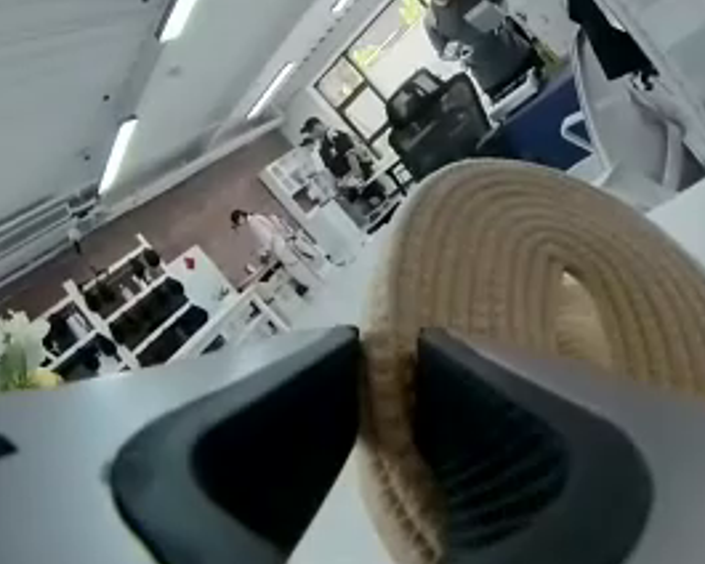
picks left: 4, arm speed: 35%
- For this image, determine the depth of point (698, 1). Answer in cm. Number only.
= 79
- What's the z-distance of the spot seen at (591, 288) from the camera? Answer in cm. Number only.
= 15
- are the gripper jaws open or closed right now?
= The jaws are mostly closed, with a narrow gap between them where a woven item sits.
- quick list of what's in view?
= gripper jaws, tan woven item, white table, people, black office chair, shelves, ceiling lights, window, flowers
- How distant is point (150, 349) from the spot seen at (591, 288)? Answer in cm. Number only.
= 472
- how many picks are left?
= There are 4 picks left.
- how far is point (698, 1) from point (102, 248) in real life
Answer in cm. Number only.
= 553
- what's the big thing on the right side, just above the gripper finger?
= It's a tan woven item with ridged, coiled rows, like a basket or a hat.
